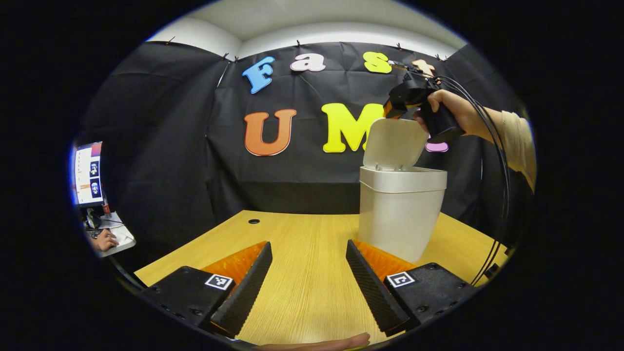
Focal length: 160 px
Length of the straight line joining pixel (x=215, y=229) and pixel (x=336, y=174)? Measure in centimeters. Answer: 60.7 cm
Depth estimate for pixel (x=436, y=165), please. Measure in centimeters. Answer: 63.8 cm
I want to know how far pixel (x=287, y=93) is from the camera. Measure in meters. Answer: 0.755 m
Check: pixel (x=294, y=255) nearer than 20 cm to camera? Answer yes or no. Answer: no
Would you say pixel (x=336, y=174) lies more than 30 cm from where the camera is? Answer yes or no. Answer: yes
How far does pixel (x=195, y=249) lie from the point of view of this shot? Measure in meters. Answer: 0.350 m
